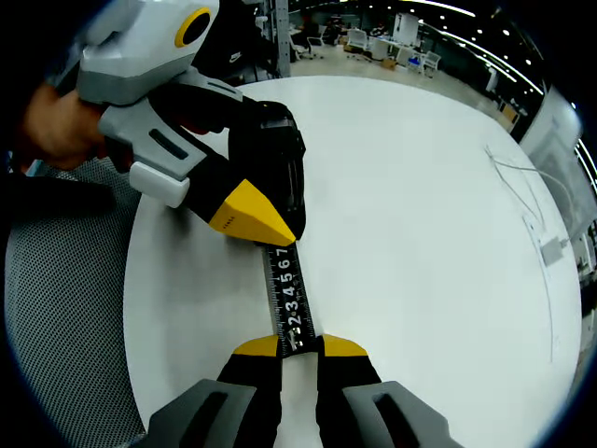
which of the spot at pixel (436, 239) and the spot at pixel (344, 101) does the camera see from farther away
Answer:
The spot at pixel (344, 101).
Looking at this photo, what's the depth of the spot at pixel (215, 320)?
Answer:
Approximately 13.0 cm.
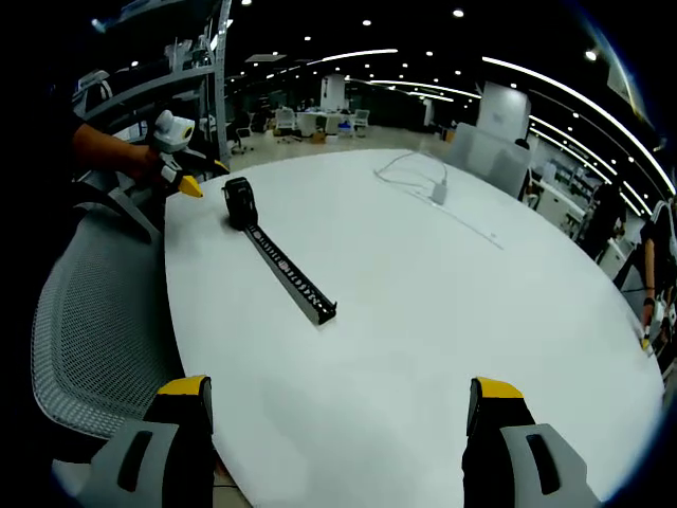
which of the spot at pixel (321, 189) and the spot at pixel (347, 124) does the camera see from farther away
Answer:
The spot at pixel (347, 124).
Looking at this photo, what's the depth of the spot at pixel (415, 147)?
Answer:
Approximately 388.1 cm.
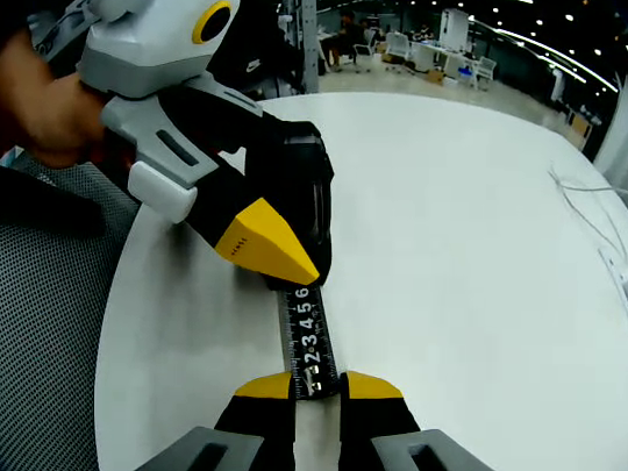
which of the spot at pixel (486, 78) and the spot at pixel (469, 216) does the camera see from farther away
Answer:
The spot at pixel (486, 78).
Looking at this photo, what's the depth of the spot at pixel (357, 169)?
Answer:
Approximately 24.2 cm.
